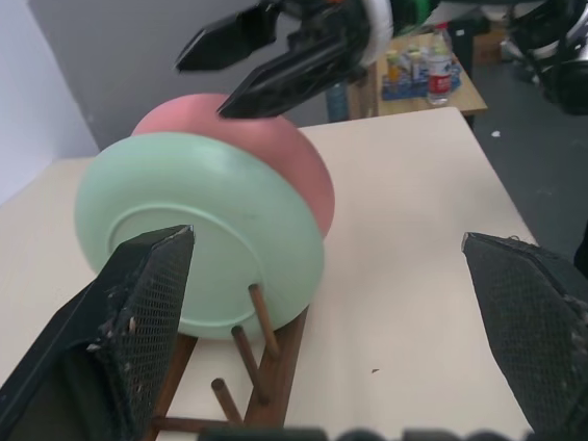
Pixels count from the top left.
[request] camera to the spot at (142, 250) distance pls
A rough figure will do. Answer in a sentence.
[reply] From the lens, the spot at (142, 250) is about 78 mm away.
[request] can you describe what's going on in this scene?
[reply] a green plate and a pink plate are standing upright in a wooden rack on a pale table. black gripper fingers show at the left and right edges, and another dark robotic gripper reaches in from the top. in the background there's a small wooden table with a bottle and some other items on it.
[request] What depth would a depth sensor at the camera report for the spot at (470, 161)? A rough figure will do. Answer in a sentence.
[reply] From the lens, the spot at (470, 161) is about 523 mm away.
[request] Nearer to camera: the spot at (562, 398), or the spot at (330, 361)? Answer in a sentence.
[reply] Out of the spot at (562, 398) and the spot at (330, 361), closest to the camera is the spot at (562, 398).
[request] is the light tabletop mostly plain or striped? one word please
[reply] plain
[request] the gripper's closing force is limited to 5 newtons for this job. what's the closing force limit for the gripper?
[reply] 5 newtons
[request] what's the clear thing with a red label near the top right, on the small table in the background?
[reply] a plastic bottle
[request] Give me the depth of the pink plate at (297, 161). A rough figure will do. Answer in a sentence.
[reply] The pink plate at (297, 161) is at a depth of 280 mm.
